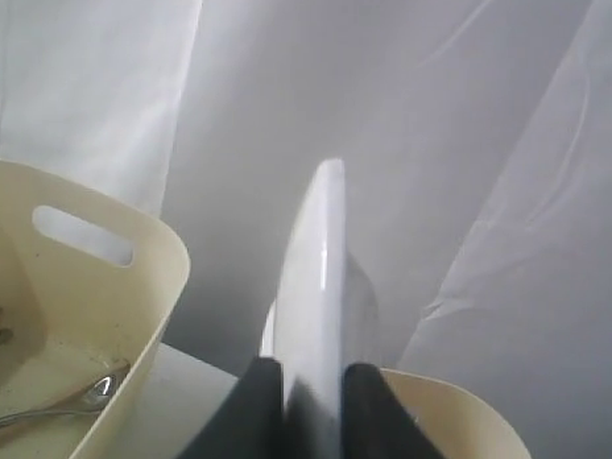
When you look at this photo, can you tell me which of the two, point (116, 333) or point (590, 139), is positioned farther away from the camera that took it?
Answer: point (116, 333)
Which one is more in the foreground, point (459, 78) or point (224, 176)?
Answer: point (459, 78)
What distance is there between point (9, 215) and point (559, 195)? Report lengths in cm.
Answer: 38.2
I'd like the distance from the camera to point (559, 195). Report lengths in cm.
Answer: 45.2
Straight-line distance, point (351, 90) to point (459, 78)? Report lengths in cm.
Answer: 7.4
